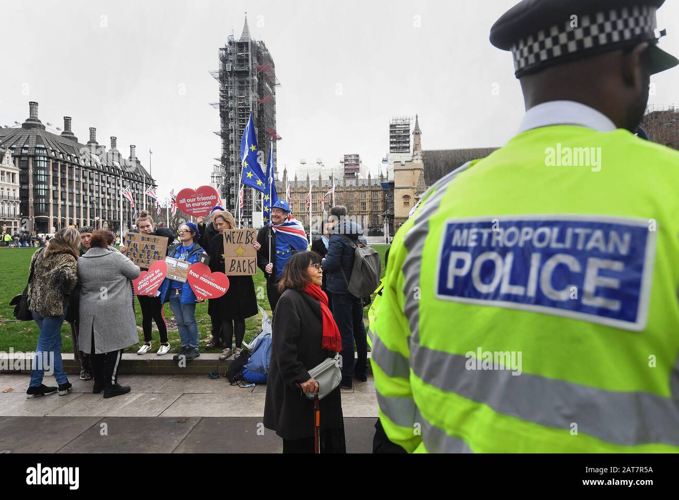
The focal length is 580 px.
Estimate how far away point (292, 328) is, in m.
4.138
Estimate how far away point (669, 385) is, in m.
1.813
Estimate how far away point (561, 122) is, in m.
2.017
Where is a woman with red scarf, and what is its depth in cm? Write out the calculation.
Location: (299, 356)
Edges: (301, 251), (305, 452)
Size in the image = √((305 − 301)² + (452 − 251)²) = 201 px
True size ≈ 146.3 cm
Distance = focal length × true size / size in the image = 580 × 146.3 / 201 = 422.2 cm
